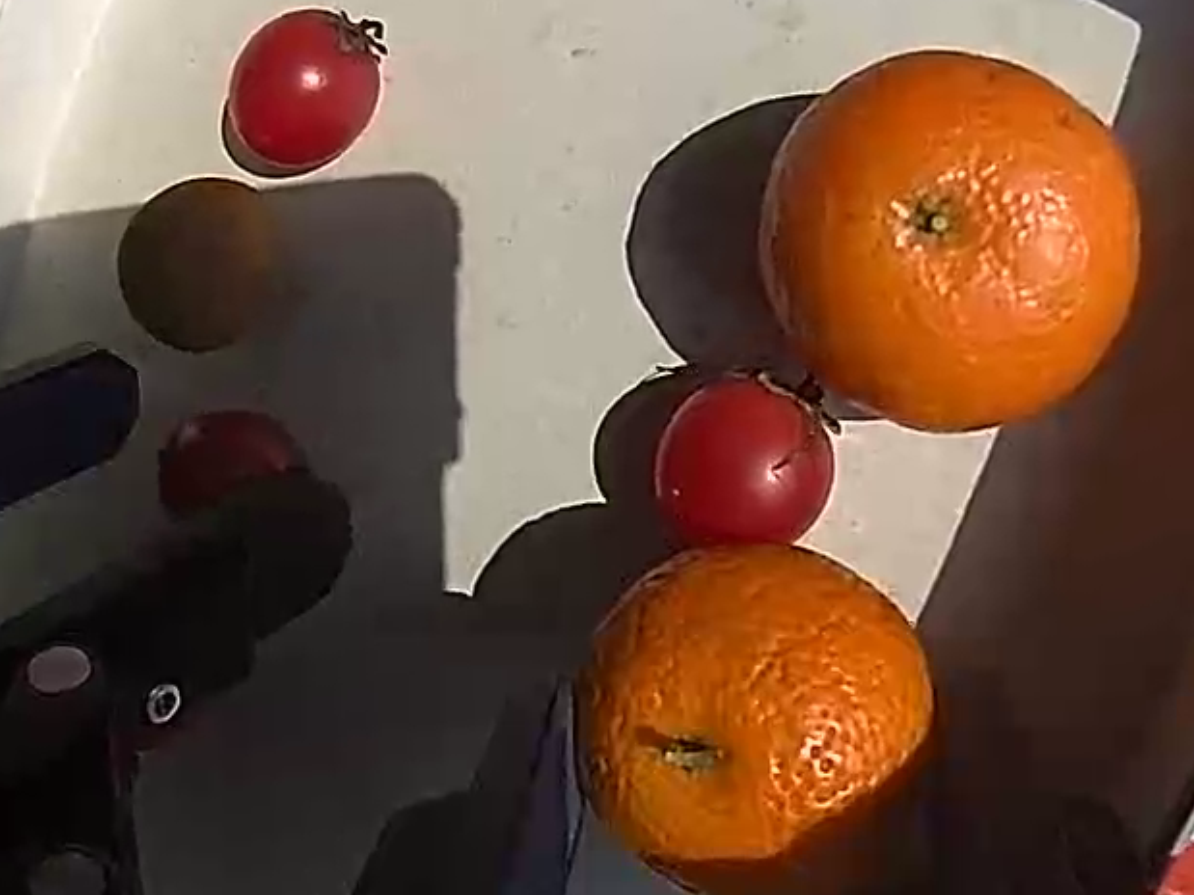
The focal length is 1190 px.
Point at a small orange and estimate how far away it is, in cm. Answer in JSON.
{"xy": [749, 697], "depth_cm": 10.6}
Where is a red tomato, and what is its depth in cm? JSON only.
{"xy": [309, 70], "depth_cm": 14.9}
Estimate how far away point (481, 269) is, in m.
0.159
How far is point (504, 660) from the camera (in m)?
0.157
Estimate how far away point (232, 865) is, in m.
0.173
